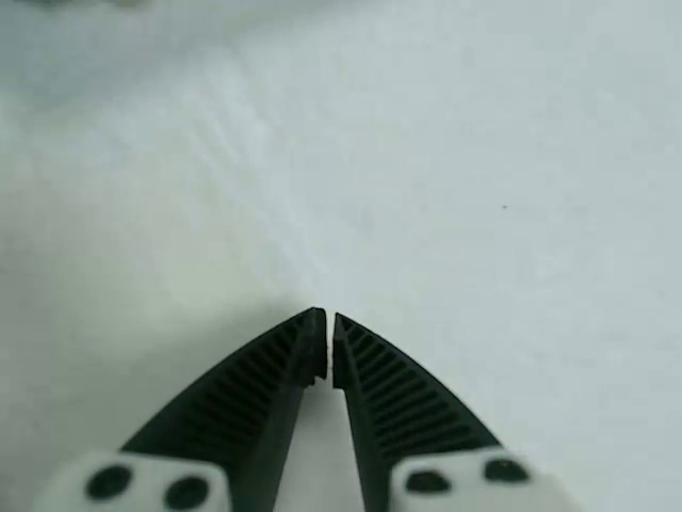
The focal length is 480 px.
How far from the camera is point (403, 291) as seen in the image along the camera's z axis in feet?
0.451

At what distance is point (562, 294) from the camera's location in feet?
0.452

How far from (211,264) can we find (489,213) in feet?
0.267

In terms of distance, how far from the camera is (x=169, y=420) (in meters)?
0.088

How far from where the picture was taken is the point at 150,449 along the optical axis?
0.265ft

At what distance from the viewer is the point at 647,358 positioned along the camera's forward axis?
0.448 ft

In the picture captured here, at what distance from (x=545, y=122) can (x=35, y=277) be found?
0.153m

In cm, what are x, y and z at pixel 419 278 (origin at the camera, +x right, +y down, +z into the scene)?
(1.9, 0.6, 13.8)

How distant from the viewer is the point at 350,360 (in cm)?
10.9

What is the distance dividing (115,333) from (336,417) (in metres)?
0.066

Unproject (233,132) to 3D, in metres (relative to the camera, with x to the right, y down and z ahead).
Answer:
(-0.035, -0.036, 0.140)

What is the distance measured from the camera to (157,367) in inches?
5.33

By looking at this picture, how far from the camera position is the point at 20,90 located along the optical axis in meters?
0.141

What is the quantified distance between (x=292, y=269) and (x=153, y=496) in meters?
0.076

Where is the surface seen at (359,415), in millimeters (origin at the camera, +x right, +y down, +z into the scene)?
(1, 31, 94)

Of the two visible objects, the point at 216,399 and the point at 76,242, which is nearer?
the point at 216,399

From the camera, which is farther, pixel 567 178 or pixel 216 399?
pixel 567 178

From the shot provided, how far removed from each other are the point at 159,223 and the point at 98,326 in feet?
0.110

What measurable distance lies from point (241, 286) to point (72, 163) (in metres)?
0.060

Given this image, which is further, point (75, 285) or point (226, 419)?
point (75, 285)

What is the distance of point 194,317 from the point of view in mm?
136
